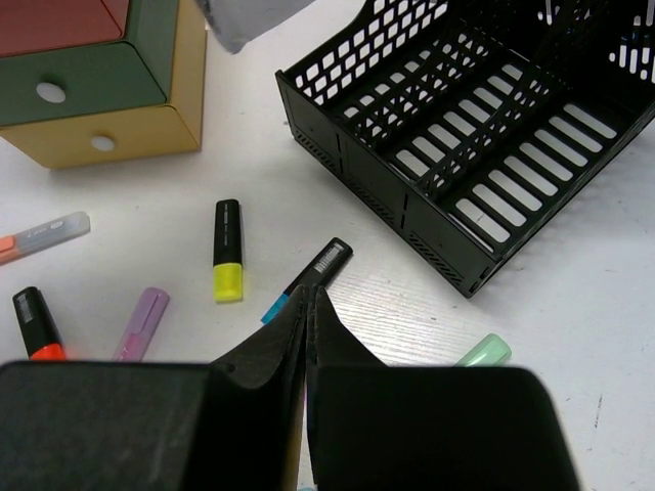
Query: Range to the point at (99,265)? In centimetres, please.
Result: 41.0 centimetres.
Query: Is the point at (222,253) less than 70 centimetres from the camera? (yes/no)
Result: Yes.
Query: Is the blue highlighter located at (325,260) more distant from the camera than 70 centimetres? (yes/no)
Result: No.
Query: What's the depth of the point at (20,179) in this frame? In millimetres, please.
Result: 464 millimetres.
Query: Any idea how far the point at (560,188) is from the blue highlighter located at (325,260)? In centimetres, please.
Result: 23.6 centimetres.
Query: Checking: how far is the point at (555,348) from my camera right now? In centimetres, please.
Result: 33.4 centimetres.
